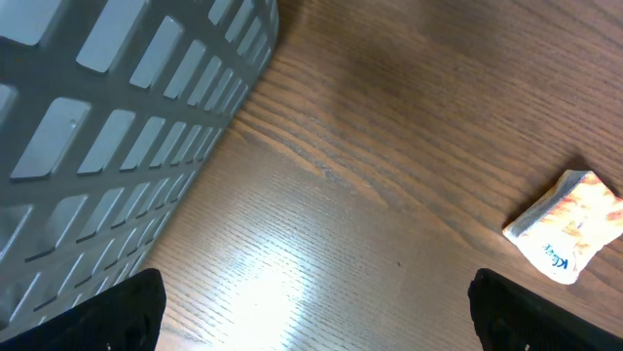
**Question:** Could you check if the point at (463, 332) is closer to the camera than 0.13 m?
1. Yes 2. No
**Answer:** 2.

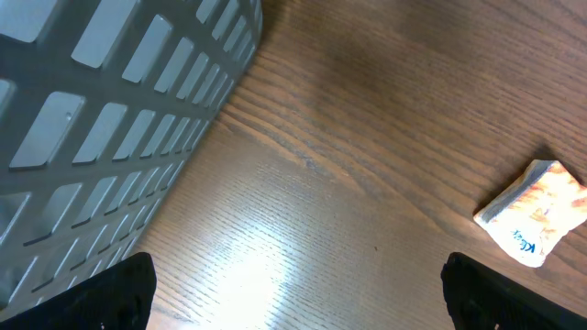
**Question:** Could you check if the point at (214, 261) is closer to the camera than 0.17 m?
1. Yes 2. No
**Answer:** 2.

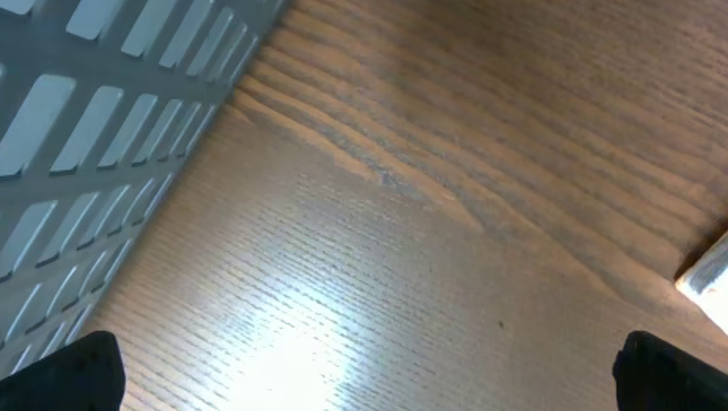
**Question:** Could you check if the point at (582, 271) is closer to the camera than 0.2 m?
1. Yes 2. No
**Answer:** 2.

